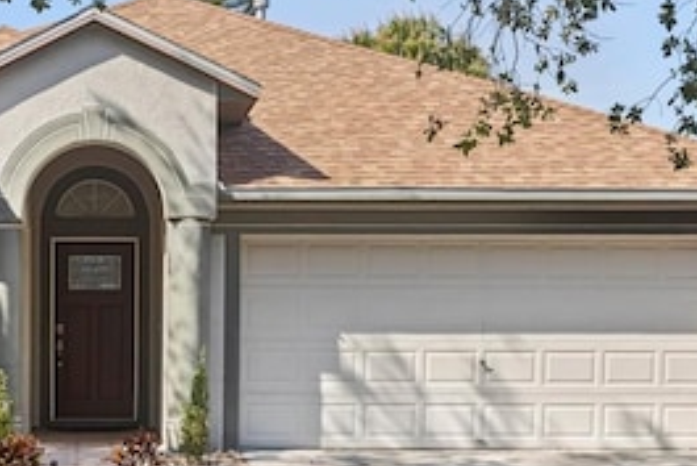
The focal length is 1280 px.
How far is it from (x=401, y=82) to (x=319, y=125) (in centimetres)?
210

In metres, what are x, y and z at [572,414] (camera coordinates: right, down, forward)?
(2.49, 2.04, 14.47)

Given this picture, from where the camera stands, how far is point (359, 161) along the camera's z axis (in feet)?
47.3

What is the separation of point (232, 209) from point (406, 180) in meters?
1.91

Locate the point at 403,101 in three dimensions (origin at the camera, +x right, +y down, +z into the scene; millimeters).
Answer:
(679, -1651, 16451)

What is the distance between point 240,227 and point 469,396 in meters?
3.18

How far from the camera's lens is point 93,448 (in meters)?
13.5

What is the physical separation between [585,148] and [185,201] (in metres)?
4.79

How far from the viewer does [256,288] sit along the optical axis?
14.0 metres

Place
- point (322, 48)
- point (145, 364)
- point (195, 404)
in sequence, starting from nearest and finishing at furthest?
point (195, 404), point (145, 364), point (322, 48)

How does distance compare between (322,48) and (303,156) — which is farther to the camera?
(322,48)

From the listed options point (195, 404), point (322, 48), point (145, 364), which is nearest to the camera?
point (195, 404)

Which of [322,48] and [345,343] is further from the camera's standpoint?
[322,48]

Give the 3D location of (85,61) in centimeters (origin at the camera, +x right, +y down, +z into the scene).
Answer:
(-277, -180, 1341)

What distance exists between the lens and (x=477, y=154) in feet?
48.6

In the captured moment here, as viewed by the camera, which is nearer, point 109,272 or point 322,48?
point 109,272

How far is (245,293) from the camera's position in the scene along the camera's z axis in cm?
1395

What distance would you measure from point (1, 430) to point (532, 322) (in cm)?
621

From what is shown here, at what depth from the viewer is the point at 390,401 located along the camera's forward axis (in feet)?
46.4

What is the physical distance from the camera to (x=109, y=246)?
1537 centimetres

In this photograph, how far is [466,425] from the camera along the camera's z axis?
14.3 metres

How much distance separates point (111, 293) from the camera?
50.5ft

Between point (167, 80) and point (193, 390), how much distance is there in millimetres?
3298
